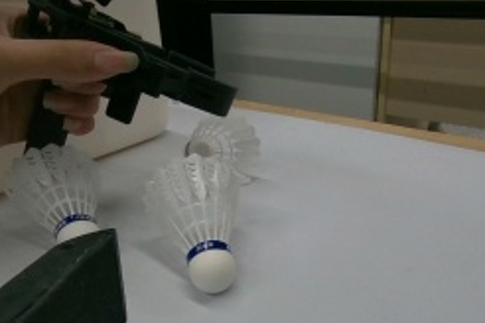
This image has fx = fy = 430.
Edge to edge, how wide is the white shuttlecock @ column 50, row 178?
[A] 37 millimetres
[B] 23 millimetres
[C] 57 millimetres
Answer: C
